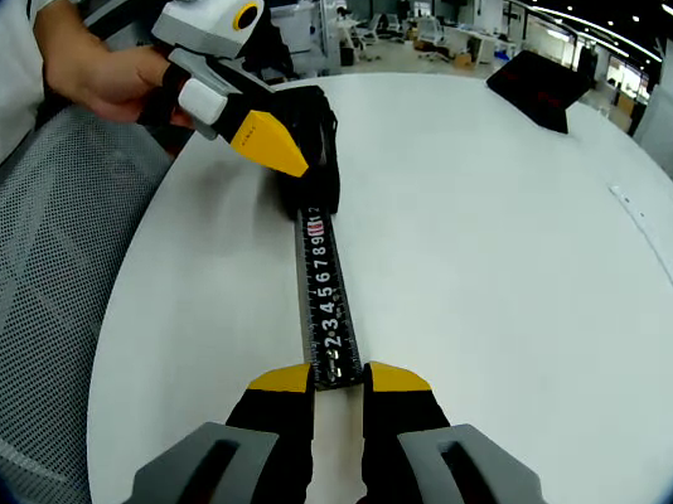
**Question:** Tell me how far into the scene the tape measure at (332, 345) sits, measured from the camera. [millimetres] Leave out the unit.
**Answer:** 120

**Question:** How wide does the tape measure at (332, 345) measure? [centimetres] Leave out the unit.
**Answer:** 2.5

